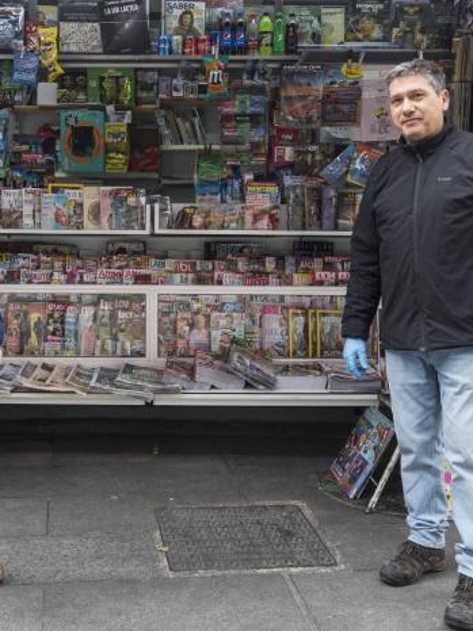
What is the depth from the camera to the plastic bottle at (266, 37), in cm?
498.8
